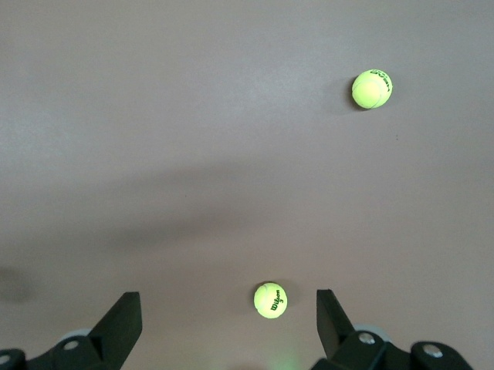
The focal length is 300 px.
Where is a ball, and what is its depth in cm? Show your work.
Location: (269, 301)
Endpoints: (270, 282), (270, 318)
Span in the image = 318 - 282 = 36 px
Real span ≈ 7.0 cm
Depth = focal length · real span / span in the image = 300 · 7.0 / 36 = 58.3 cm
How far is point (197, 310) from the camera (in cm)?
65.1
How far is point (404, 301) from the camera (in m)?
0.660
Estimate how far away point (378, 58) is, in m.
0.549
